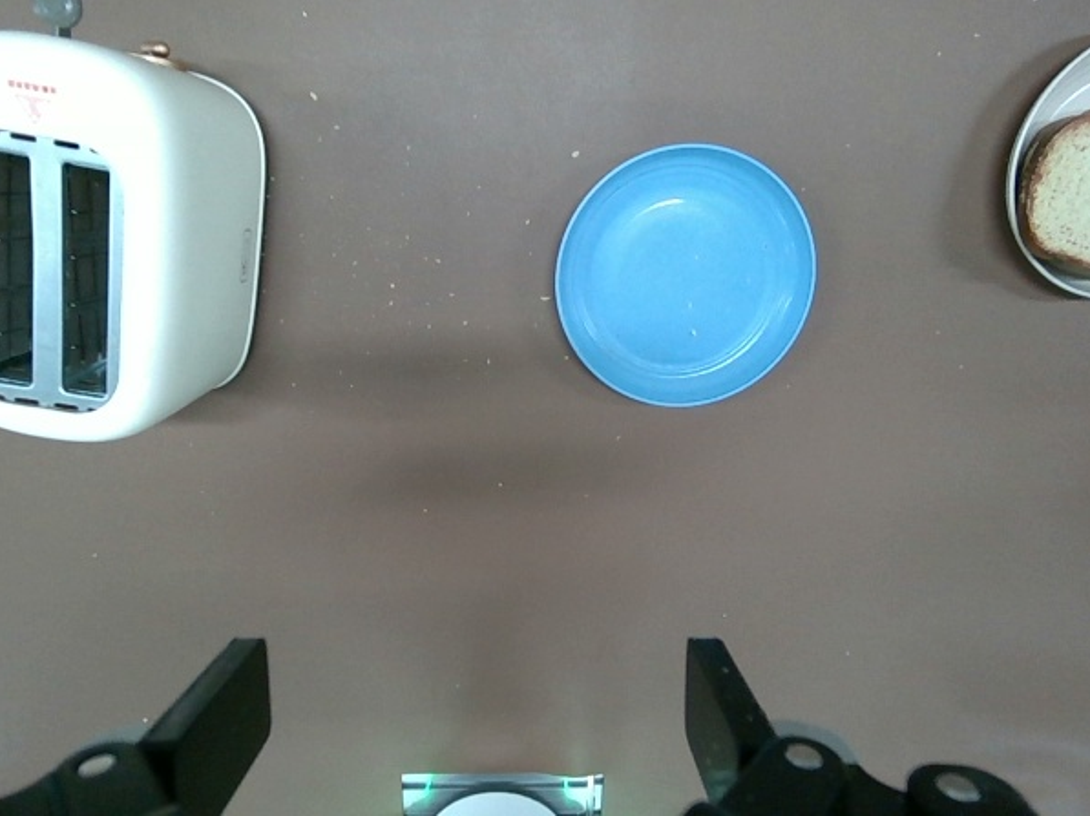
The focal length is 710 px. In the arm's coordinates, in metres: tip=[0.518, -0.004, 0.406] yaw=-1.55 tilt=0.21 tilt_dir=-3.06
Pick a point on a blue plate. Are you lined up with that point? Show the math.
Blue plate: at (687, 254)
Going straight down, the gripper lands at: (503, 311)
Gap right in the picture ≈ 0.143 m
Gap up in the picture ≈ 0.042 m
Picture right, in the arm's axes = (cos(yaw), sin(yaw)) = (cos(-1.55), sin(-1.55)) = (0.021, -1.000)
Picture up, in the arm's axes = (-sin(yaw), cos(yaw)) = (1.000, 0.021)
Move = gap right × picture right + gap up × picture up = 0.143 × (0.021, -1.000) + 0.042 × (1.000, 0.021) = (0.045, -0.142) m
New position = tip + move = (0.518, -0.004) + (0.045, -0.142) = (0.563, -0.146) m
Length of the move = √(0.045² + (-0.142)²) = 0.149 m
Lined up (within 0.02 m)? 0.149 ≥ 0.02, so no
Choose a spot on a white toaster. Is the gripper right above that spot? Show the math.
White toaster: at (103, 172)
Going straight down, the gripper lands at: (503, 311)
Gap right in the picture ≈ -0.229 m
Gap up in the picture ≈ 0.111 m
Picture right, in the arm's axes = (cos(yaw), sin(yaw)) = (cos(-1.55), sin(-1.55)) = (0.021, -1.000)
Picture up, in the arm's axes = (-sin(yaw), cos(yaw)) = (1.000, 0.021)
Move = gap right × picture right + gap up × picture up = -0.229 × (0.021, -1.000) + 0.111 × (1.000, 0.021) = (0.106, 0.231) m
New position = tip + move = (0.518, -0.004) + (0.106, 0.231) = (0.624, 0.227) m
Length of the move = √(0.106² + 0.231²) = 0.254 m
Lined up (within 0.02 m)? 0.254 ≥ 0.02, so no
